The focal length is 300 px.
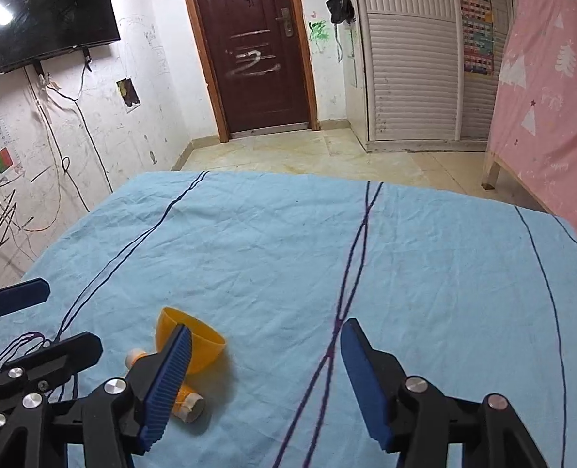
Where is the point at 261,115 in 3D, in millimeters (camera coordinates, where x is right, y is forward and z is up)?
(-223, 2521, 1070)

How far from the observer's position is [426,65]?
5.406 feet

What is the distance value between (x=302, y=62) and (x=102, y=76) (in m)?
1.600

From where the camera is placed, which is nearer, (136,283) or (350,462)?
(350,462)

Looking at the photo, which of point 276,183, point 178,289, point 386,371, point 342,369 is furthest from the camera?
point 276,183

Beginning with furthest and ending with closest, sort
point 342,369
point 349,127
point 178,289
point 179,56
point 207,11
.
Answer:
point 349,127
point 179,56
point 207,11
point 178,289
point 342,369

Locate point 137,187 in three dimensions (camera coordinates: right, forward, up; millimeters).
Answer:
(-206, 370, 68)

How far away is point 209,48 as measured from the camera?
2098 mm

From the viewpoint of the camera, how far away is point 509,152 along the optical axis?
1274 millimetres

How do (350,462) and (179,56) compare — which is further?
(179,56)

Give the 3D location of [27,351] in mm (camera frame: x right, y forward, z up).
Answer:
(-221, 164, -97)

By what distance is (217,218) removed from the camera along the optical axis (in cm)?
27.9

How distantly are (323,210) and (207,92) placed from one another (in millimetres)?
2510

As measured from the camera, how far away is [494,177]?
1.541 metres

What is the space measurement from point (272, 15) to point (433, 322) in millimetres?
2580

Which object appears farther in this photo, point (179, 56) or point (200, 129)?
point (200, 129)

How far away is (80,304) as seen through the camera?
20.4 centimetres

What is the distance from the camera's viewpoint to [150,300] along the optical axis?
0.205 meters

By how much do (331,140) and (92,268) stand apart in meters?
2.305

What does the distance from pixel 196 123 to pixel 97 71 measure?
1359 millimetres

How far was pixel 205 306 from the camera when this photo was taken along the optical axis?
7.74 inches

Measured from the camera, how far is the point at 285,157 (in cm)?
216.7

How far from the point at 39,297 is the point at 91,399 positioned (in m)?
0.157
